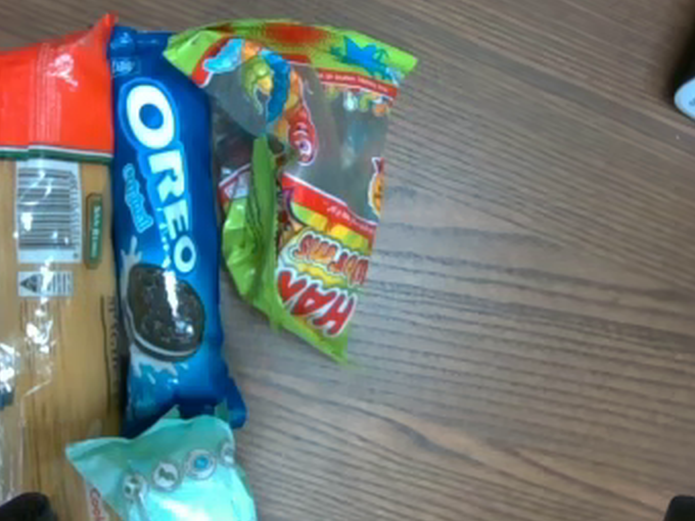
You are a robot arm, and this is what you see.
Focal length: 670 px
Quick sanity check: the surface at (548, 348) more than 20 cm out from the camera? Yes.
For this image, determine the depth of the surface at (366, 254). 33.1 cm.
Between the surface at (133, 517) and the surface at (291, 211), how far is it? 15.1 cm.
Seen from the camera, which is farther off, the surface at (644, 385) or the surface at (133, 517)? The surface at (644, 385).
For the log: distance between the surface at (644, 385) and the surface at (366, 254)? 19.9 cm.
